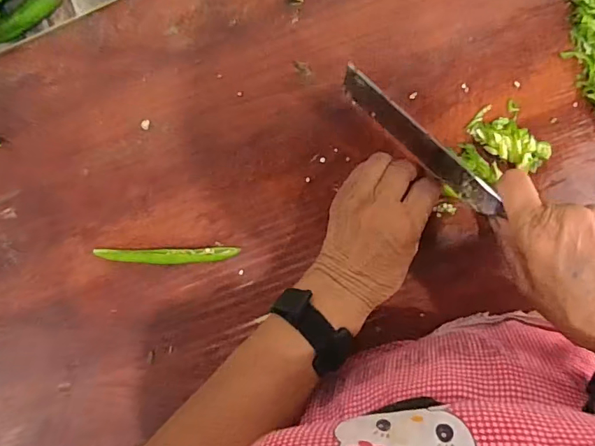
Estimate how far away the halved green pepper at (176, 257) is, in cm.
41.4
